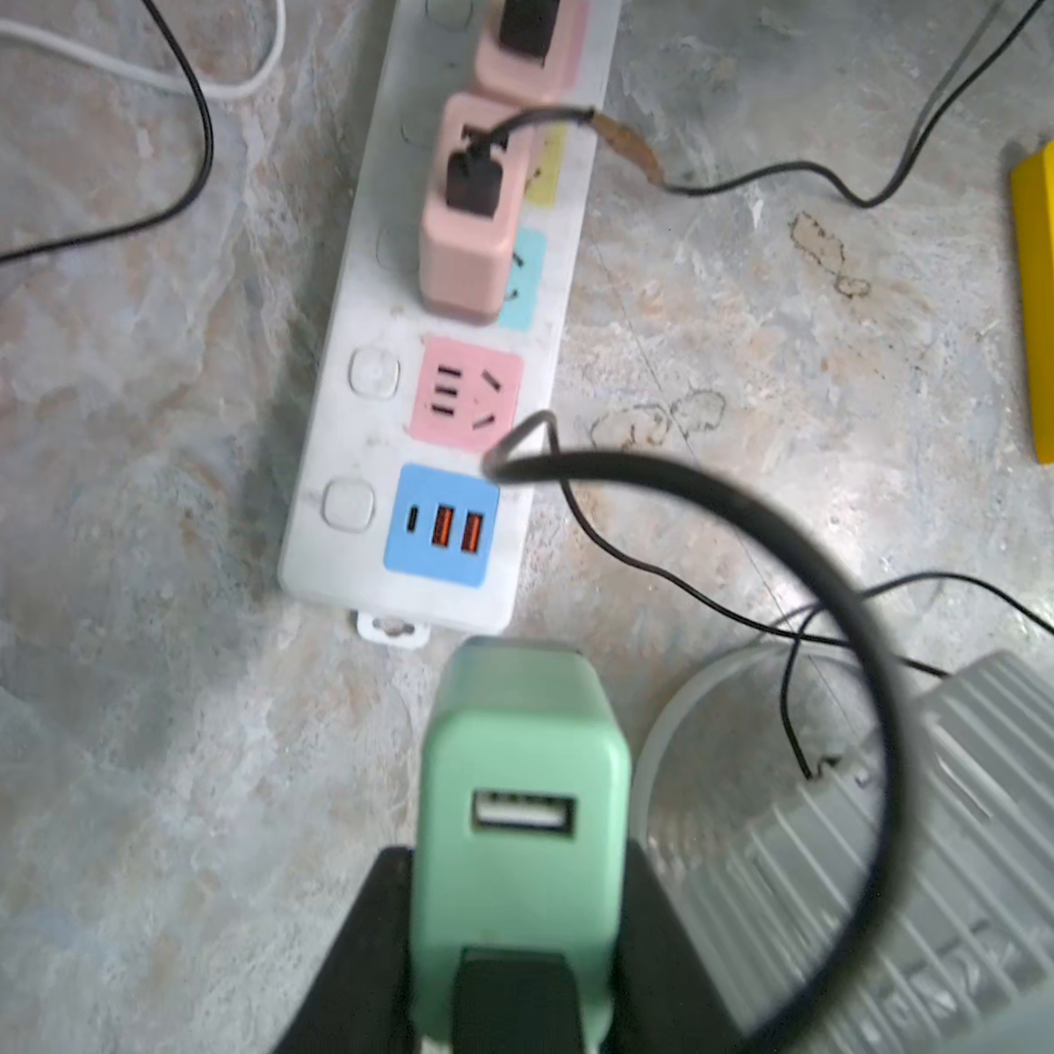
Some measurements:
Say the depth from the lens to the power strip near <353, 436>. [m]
0.192 m
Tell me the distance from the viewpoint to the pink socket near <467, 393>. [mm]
198 mm
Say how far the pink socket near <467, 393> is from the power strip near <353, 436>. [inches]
1.6 in
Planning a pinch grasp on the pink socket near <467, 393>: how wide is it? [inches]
1.3 in
